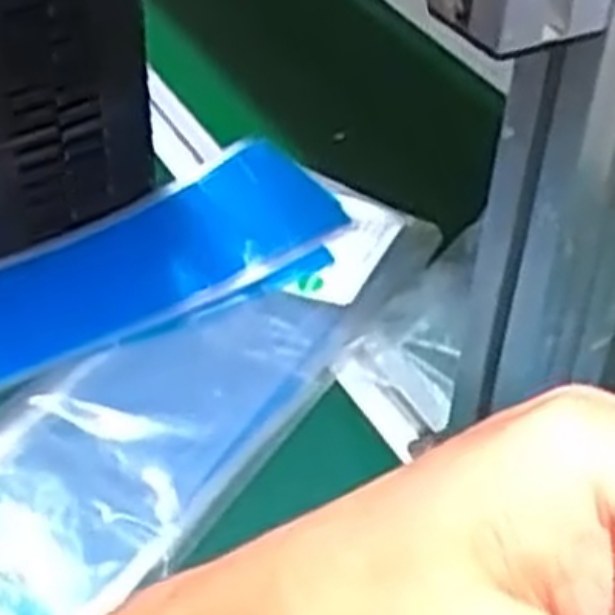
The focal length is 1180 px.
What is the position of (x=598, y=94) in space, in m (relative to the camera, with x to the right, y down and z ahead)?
(0.090, -0.066, 0.384)

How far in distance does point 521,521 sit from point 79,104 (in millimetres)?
499

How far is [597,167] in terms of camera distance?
1.340ft

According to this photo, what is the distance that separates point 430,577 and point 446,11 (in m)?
0.23

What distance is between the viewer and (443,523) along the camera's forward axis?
195 mm

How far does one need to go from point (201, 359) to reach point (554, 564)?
16.55 inches

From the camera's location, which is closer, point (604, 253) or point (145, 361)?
point (604, 253)

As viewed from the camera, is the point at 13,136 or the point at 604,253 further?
the point at 13,136

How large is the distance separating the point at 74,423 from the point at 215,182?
21.1 centimetres

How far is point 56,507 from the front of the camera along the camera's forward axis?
20.69 inches

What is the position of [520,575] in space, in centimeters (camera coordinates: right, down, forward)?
(3.3, 4.3, 19.1)

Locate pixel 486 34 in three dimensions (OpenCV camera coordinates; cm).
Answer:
(5.2, -8.0, 35.9)

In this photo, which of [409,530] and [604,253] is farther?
[604,253]

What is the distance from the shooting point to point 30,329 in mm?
642

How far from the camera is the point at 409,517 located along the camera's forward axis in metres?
0.20

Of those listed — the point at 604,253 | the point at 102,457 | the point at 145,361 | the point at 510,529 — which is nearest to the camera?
the point at 510,529

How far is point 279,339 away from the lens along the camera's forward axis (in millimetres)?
613

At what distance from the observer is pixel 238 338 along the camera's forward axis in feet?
2.01

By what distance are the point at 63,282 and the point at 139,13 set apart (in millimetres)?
152

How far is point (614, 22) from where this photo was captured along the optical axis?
367 mm

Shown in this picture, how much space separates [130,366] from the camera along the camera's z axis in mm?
599

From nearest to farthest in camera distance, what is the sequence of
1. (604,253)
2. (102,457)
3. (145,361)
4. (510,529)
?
1. (510,529)
2. (604,253)
3. (102,457)
4. (145,361)

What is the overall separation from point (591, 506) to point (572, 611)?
0.02 m
